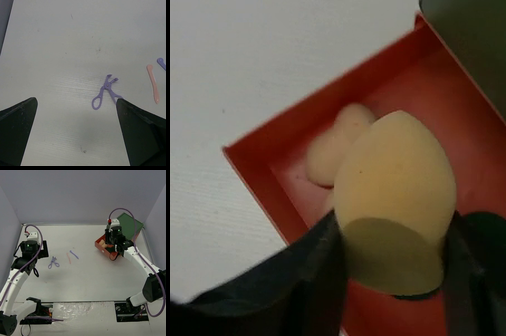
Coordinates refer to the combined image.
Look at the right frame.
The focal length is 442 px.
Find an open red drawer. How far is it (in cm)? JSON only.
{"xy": [268, 168], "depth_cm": 27.7}
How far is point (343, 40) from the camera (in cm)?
37.4
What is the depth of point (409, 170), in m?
0.121
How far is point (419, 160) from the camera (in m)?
0.124
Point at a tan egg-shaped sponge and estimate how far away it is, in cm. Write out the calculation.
Position in the image: (391, 196)
Edge pixels: (334, 191), (452, 214)
Size in pixels = sqrt((452 - 334)**2 + (214 - 191)**2) = 120 px
Actual size ~ 3.5 cm
Depth = focal length * actual size / size in pixels = 442 * 3.5 / 120 = 12.9 cm
